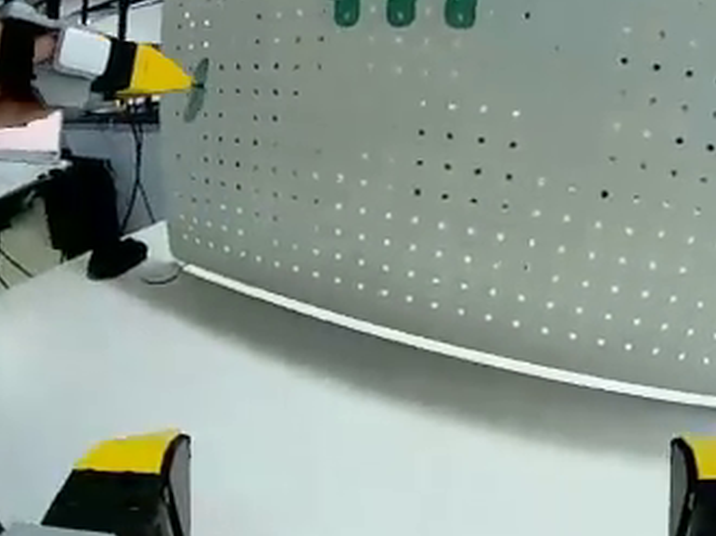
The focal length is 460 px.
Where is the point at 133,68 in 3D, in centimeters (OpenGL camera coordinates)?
(-13.0, 10.7, -21.8)

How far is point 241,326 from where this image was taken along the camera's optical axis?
0.472 meters

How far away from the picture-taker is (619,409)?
1.111 ft

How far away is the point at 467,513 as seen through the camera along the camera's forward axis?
0.264 metres

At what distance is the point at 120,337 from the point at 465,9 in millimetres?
450

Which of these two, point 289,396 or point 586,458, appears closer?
point 586,458

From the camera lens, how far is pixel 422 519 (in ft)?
0.856

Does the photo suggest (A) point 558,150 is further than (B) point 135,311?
No

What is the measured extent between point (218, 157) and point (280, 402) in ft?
0.907

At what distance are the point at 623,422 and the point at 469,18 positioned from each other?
35.5 centimetres

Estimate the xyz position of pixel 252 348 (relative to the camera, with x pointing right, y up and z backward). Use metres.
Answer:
(-0.103, -0.079, -0.437)

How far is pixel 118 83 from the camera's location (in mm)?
214

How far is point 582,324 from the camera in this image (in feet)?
1.168

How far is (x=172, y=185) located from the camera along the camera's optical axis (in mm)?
544

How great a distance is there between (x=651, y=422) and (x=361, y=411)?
24.7cm

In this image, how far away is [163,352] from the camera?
16.54 inches

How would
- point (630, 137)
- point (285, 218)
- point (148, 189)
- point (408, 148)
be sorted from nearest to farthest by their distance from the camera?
point (630, 137) → point (408, 148) → point (285, 218) → point (148, 189)

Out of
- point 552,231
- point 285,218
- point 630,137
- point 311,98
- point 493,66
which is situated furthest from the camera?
point 285,218

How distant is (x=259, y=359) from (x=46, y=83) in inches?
11.92

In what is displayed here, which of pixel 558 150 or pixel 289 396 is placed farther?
pixel 289 396

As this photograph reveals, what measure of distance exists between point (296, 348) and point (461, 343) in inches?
6.18

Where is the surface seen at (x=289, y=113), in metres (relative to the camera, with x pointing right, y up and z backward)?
(-0.068, 0.146, -0.420)

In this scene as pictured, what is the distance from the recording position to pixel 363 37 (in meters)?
0.356
